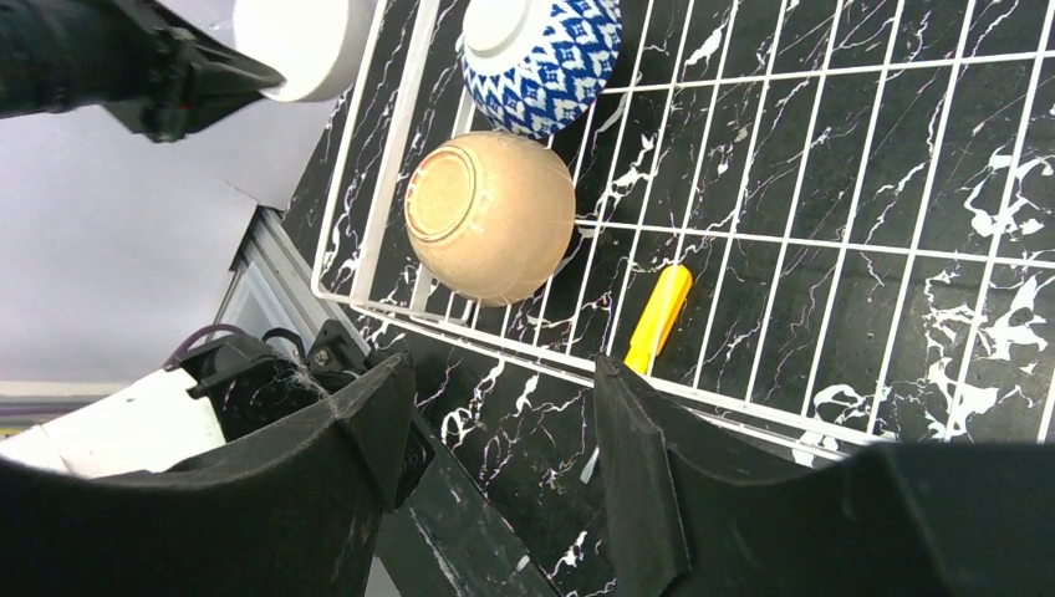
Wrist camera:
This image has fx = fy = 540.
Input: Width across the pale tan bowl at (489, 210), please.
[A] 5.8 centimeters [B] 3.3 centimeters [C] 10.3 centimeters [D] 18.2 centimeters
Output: C
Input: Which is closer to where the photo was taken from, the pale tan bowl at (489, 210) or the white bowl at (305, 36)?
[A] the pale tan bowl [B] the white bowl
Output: A
